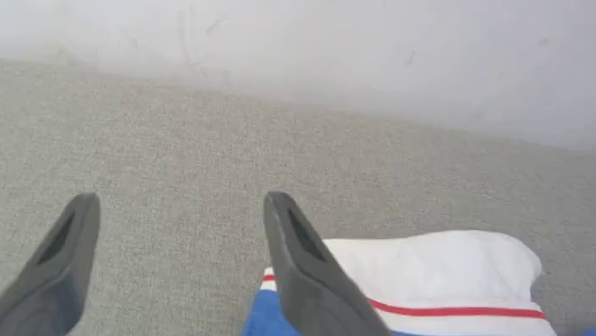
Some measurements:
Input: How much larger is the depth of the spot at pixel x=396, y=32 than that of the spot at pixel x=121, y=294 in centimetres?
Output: 26
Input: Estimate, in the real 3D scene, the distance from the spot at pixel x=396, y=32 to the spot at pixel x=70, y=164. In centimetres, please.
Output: 37
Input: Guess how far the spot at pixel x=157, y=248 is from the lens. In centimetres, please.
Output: 25
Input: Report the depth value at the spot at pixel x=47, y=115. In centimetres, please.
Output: 30
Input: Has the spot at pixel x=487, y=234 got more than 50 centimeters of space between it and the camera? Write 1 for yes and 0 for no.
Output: 0
